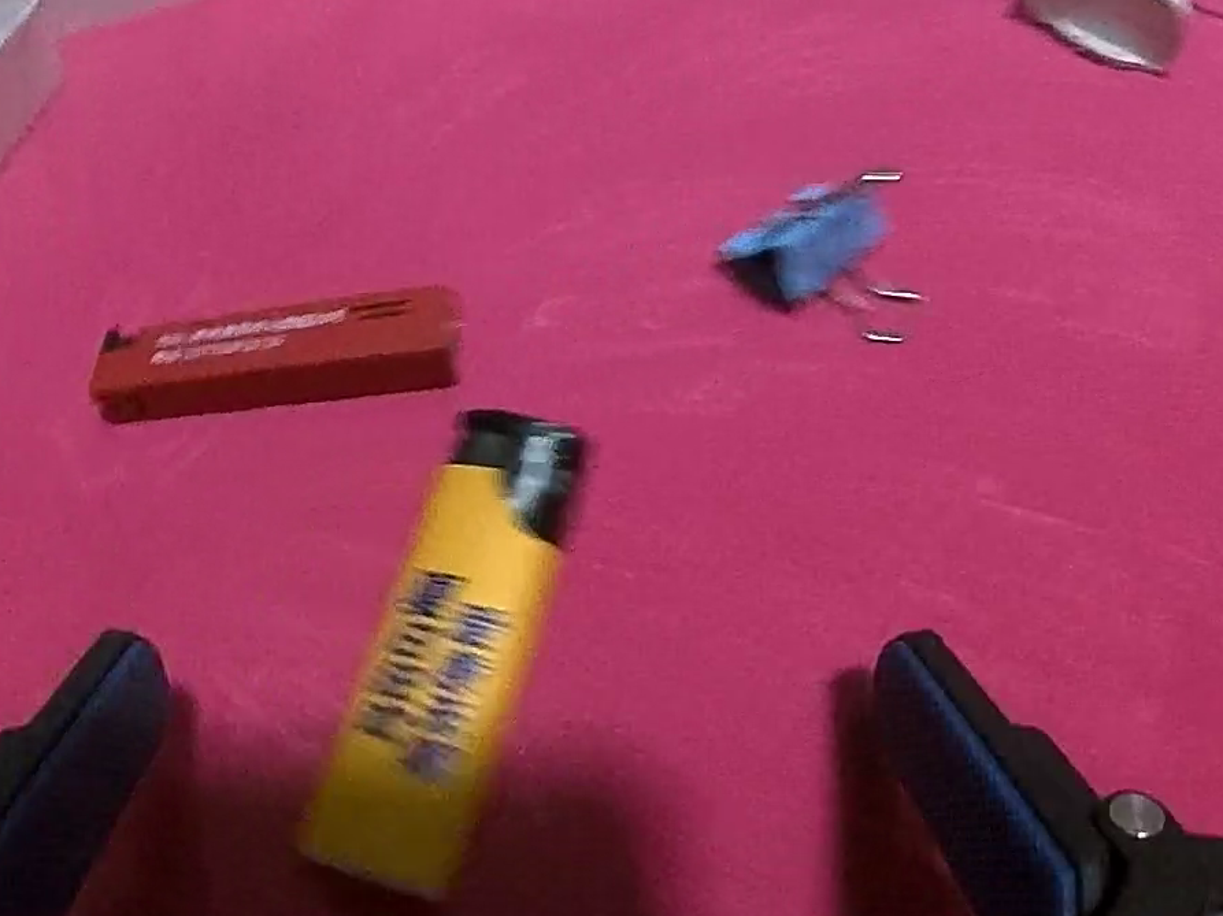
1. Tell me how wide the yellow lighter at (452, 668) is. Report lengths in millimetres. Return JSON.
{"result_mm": 22}
